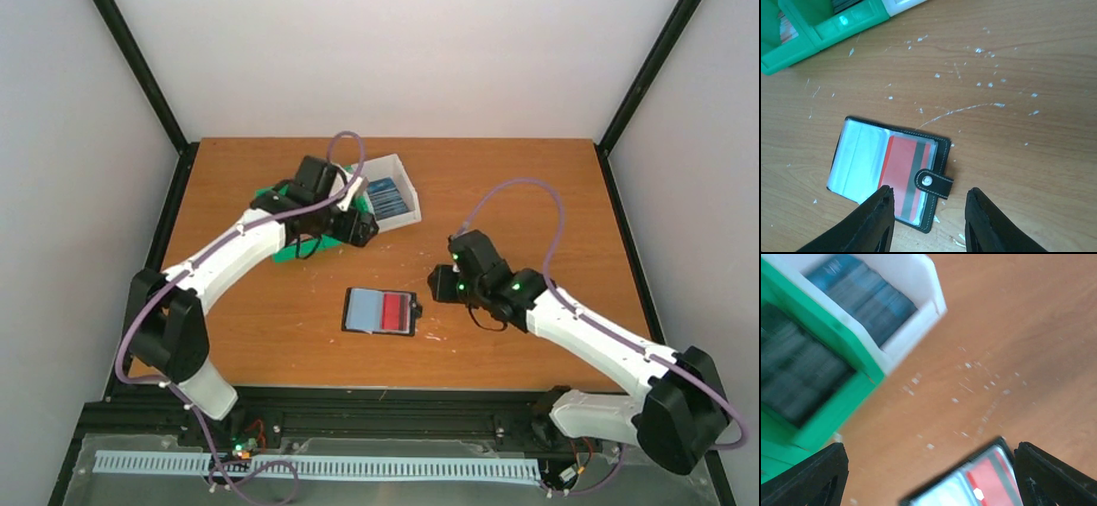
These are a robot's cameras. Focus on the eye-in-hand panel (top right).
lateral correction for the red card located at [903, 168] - Left.
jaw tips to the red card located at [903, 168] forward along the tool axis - 11.5 centimeters.
